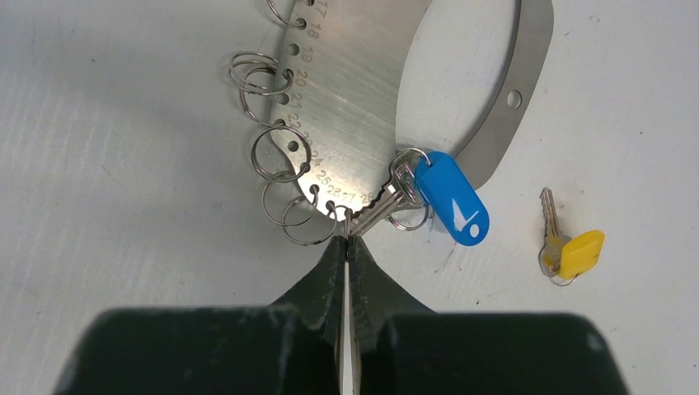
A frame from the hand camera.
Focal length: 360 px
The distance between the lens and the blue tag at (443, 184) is 16 centimeters.
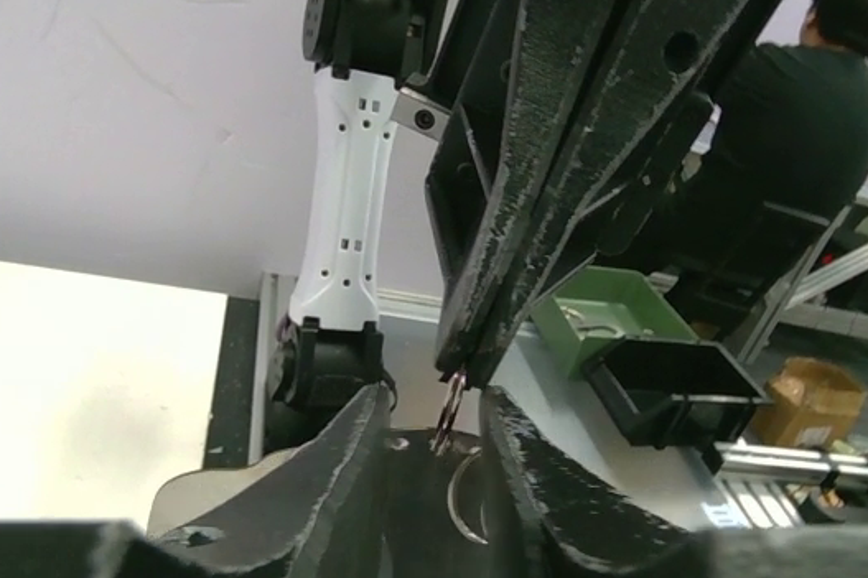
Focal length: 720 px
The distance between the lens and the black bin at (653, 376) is 89 centimeters.
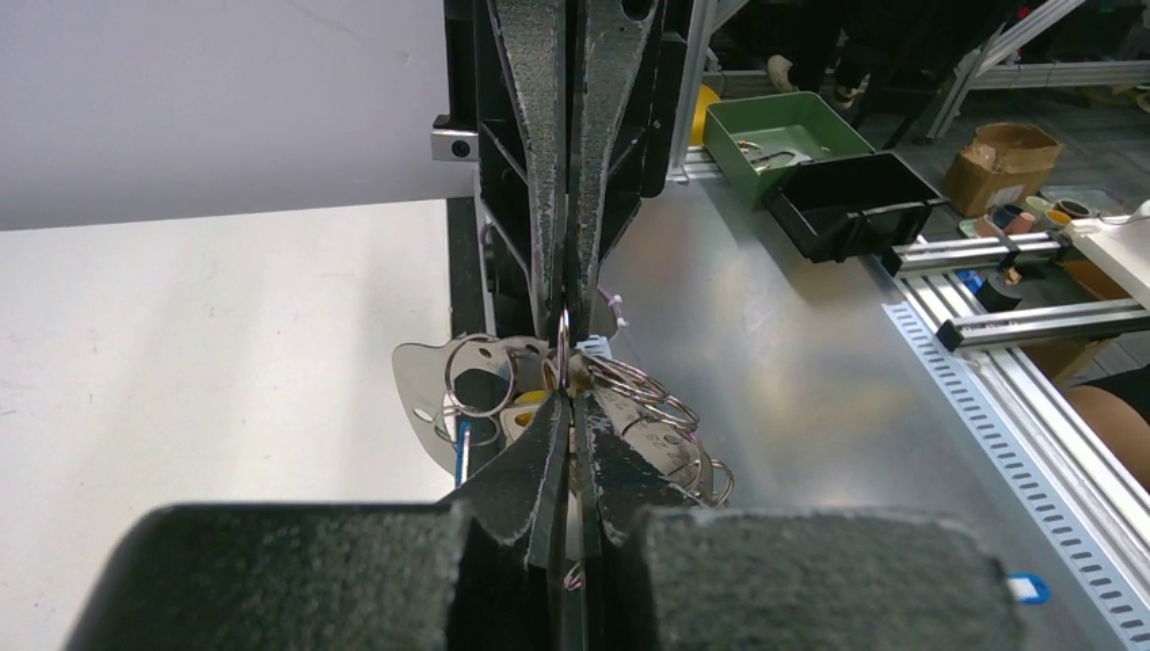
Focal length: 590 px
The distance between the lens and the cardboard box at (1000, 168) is 236 centimeters.
